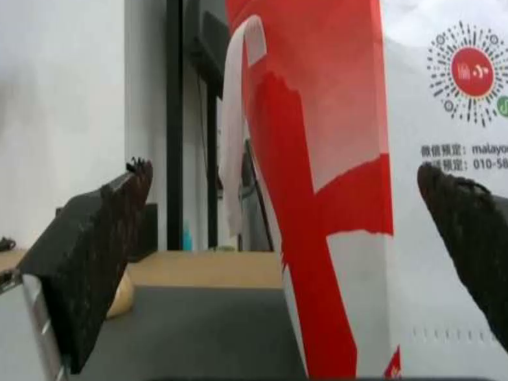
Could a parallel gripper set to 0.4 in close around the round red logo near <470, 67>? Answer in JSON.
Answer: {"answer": false}
